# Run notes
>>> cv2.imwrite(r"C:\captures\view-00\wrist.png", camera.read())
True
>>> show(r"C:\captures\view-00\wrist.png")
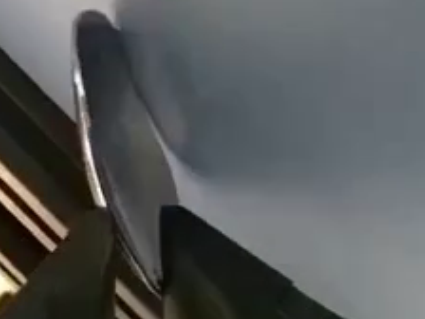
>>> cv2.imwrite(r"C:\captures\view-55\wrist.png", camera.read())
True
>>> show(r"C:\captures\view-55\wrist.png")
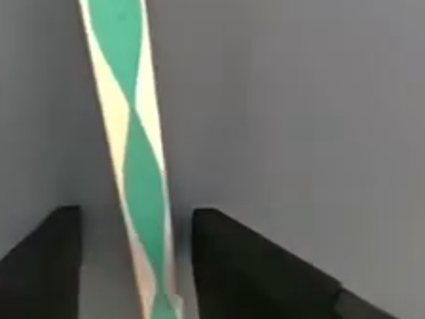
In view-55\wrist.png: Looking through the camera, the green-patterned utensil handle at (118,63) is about eight centimetres away.
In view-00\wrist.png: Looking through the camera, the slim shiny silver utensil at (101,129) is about nine centimetres away.
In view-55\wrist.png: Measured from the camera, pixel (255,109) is ten centimetres away.
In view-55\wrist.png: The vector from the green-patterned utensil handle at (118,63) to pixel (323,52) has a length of four centimetres.
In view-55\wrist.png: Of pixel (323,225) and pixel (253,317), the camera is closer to pixel (253,317).
